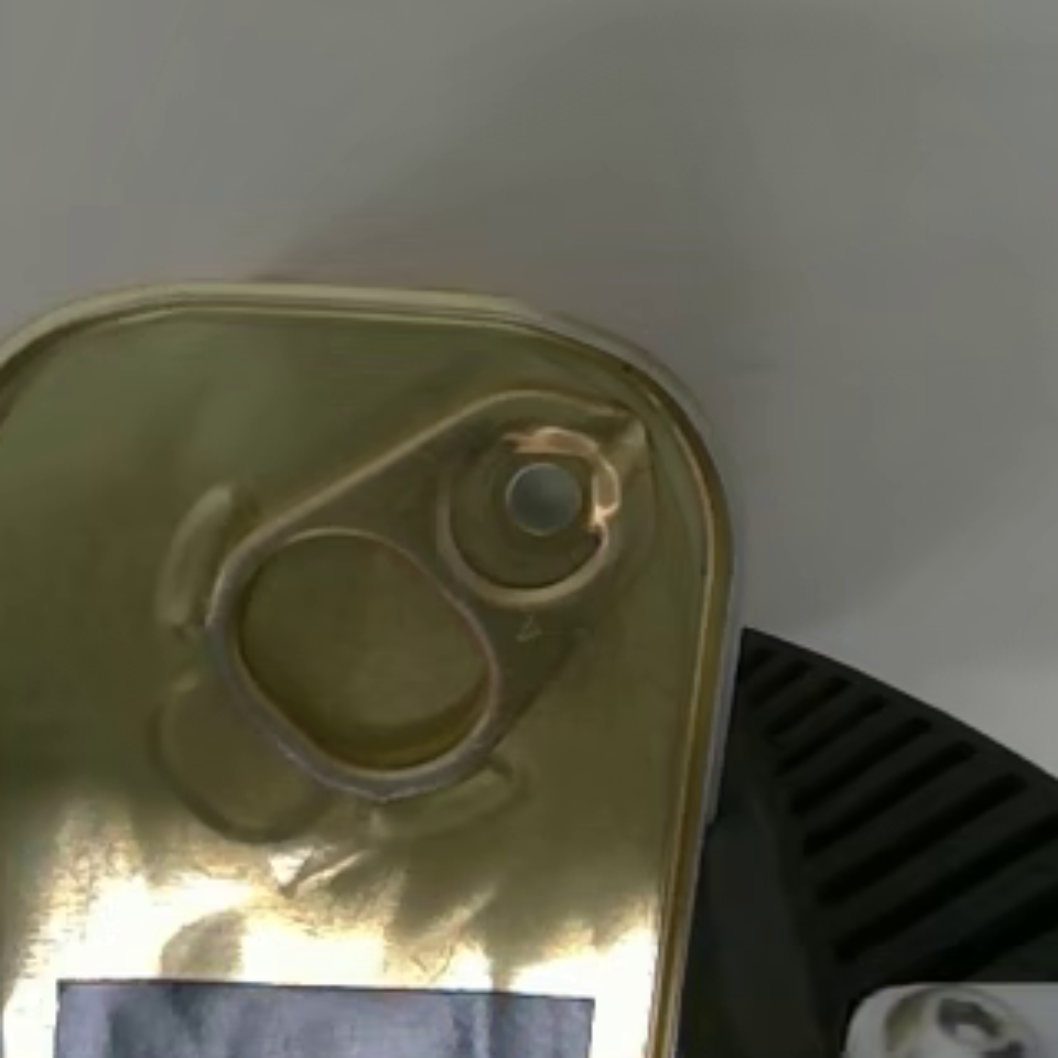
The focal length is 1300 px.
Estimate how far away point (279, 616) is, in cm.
8.8
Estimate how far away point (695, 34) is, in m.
0.129
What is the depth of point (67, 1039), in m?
0.093
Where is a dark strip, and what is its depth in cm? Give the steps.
Location: (325, 1036)
Endpoints: (55, 1031), (590, 1051)
Span in the image = sqrt((590 - 55)^2 + (1051 - 1031)^2) = 535 px
True span ≈ 3.8 cm
Depth = focal length * true span / span in the image = 1300 * 3.8 / 535 = 9.2 cm
